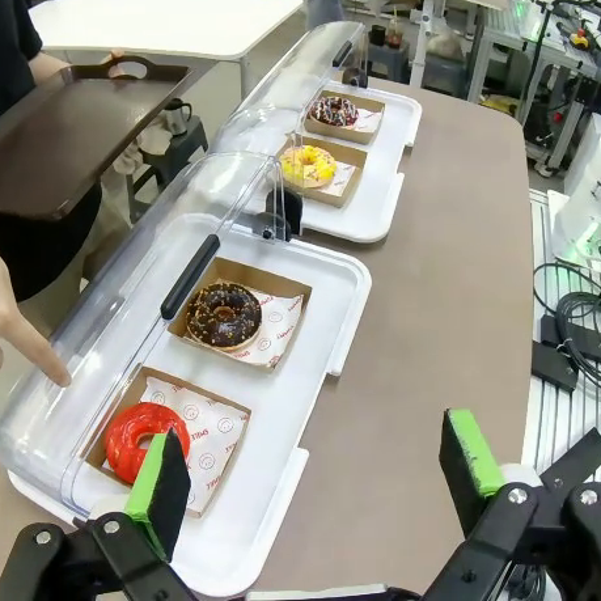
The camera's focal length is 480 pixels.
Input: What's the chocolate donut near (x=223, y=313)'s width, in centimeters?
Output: 9 cm
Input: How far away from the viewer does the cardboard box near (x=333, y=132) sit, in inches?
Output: 33 in
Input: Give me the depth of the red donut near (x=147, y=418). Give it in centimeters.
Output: 49 cm
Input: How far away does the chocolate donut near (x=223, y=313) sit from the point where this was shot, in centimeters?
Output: 58 cm
